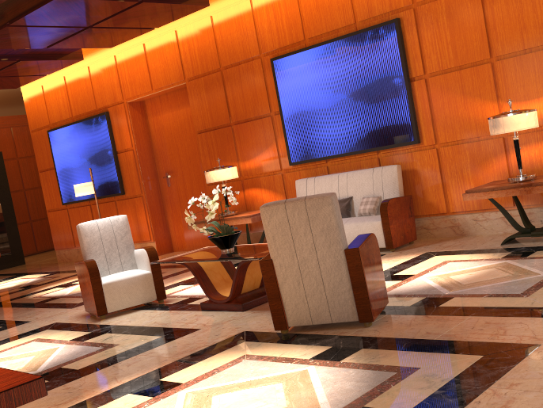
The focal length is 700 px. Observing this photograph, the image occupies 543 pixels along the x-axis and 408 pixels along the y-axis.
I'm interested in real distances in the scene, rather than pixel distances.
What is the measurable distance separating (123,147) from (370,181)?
5.19 m

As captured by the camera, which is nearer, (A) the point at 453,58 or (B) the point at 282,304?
(B) the point at 282,304

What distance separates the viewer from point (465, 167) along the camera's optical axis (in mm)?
7860

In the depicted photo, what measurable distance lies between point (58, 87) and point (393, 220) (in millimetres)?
7760

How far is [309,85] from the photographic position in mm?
9054

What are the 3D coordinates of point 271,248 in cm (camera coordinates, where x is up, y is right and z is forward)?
(-31, 0, 490)

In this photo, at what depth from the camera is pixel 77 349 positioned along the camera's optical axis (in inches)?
228

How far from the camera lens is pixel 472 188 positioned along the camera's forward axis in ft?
23.3

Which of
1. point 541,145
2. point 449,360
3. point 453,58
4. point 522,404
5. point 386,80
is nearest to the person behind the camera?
point 522,404

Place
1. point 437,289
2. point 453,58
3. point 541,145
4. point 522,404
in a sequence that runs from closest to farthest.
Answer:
point 522,404, point 437,289, point 541,145, point 453,58

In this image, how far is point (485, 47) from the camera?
748 centimetres

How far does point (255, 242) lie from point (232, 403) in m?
6.58

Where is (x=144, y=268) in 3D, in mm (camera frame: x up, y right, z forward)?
(-672, -1330, 7323)

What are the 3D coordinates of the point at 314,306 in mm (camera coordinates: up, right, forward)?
(-720, 302, 4899)

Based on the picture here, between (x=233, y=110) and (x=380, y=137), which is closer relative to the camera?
(x=380, y=137)

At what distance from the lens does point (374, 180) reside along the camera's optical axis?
835 centimetres

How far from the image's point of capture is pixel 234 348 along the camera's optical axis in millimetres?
4913

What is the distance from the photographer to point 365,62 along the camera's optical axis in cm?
844

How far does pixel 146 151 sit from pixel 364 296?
7853 millimetres

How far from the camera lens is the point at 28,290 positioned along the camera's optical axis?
10.5 m

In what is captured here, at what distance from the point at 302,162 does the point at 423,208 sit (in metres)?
1.83

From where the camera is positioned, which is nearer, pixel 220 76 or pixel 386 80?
pixel 386 80

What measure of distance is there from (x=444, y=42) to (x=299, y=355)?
4655mm
